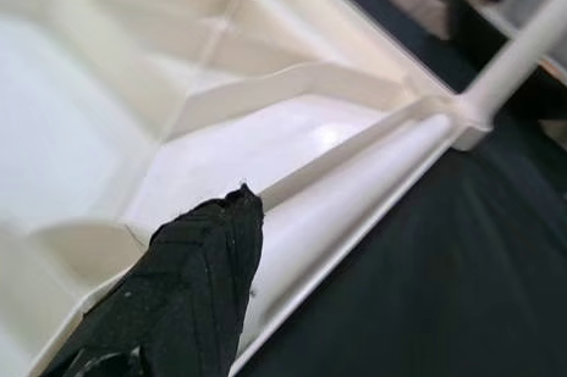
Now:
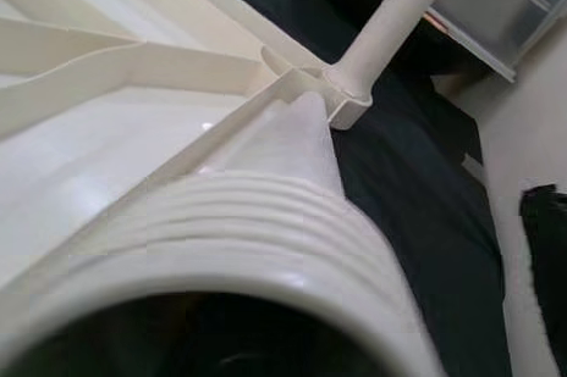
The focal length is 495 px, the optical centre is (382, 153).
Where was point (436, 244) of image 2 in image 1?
[536, 255]
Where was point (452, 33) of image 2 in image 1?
[566, 80]
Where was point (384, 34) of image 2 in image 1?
[506, 72]
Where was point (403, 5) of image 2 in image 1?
[524, 49]
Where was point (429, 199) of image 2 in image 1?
[533, 219]
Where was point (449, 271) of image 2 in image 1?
[546, 278]
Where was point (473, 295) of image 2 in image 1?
out of view
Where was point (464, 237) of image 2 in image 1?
[563, 256]
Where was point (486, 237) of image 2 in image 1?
out of view
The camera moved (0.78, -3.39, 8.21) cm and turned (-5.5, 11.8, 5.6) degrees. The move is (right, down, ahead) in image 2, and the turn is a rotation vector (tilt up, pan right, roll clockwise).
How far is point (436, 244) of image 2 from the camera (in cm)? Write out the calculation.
In image 1: (536, 255)
Lens distortion: small
Corrected for the turn = (536, 255) rotated by (5.5, -11.8, -5.6) degrees = (435, 193)
Parallax in y = 193 - 244 = -51 px
Pixels from centre = 193 - 153 = 40 px
Depth = (focal length * move down - pixels from centre * move ahead) / parallax = (495 * (-3.39) - 40 * 8.21) / (-51) = (-1678.05 - 328.4) / (-51) = -2006.45 / (-51) = 39.3 cm
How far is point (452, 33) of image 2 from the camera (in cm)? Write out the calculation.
In image 1: (566, 80)
Lens distortion: small
Corrected for the turn = (566, 80) rotated by (5.5, -11.8, -5.6) degrees = (449, 23)
Parallax in y = 23 - 33 = -10 px
Pixels from centre = 23 - 153 = -130 px
Depth = (focal length * move down - pixels from centre * move ahead) / parallax = (495 * (-3.39) - (-130) * 8.21) / (-10) = (-1678.05 - (-1067.3)) / (-10) = -610.75 / (-10) = 61.1 cm
